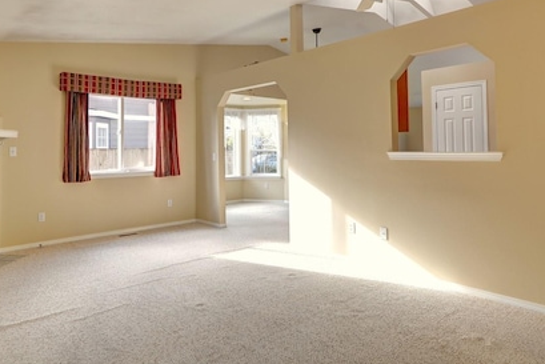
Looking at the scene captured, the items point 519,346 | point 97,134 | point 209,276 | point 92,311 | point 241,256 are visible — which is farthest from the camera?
point 97,134

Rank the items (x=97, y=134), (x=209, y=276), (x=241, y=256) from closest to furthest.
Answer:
(x=209, y=276)
(x=241, y=256)
(x=97, y=134)

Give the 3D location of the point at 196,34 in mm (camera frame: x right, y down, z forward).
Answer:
(-1086, -2114, 5410)

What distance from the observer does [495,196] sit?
3107 millimetres

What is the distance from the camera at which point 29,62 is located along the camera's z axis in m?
4.89

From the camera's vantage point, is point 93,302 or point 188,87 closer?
point 93,302

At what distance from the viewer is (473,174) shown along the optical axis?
10.5 feet

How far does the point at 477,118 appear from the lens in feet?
15.1

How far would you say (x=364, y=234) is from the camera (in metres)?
4.10

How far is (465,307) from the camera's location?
3107 mm

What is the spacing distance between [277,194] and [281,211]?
144 centimetres

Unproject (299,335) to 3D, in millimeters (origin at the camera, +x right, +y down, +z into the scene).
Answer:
(173, 994, 2697)

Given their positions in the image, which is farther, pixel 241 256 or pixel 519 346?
pixel 241 256

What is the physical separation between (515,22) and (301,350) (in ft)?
9.11

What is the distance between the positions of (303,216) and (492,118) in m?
2.48

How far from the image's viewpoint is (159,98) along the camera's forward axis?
19.7 ft

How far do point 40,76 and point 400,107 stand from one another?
4881 mm

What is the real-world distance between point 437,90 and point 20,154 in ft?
17.7

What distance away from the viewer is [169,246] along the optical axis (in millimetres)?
5123

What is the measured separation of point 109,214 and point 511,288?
4968 millimetres

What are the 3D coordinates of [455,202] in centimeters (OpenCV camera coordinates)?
(153, 16, 335)

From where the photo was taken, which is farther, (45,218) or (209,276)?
(45,218)

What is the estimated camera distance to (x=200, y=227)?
6279 millimetres
